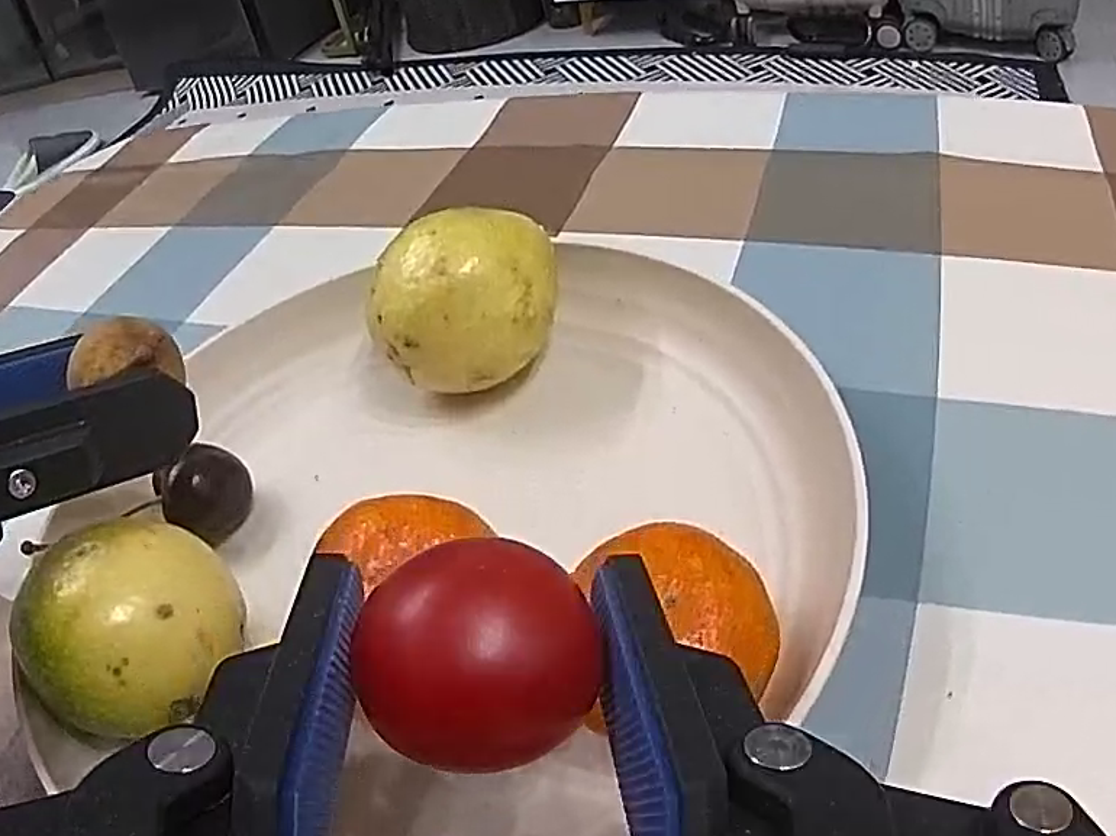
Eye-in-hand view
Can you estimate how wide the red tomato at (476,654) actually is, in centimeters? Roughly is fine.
3 cm wide.
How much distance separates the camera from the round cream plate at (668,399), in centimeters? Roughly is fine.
Close to 24 cm.
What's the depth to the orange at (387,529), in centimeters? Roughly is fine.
18 cm.
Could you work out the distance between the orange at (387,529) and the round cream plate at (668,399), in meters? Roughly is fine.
I get 0.10 m.
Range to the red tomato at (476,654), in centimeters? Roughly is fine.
Somewhere near 11 cm.
